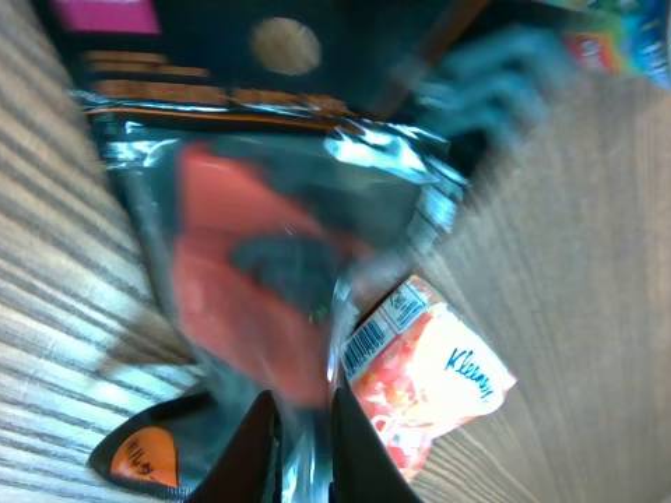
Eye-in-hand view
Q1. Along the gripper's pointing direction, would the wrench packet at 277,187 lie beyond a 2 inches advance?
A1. No.

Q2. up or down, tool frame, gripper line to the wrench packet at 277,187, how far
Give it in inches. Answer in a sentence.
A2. In the gripper frame, the vertical correction needed to align with the wrench packet at 277,187 is 1.5 inches up.

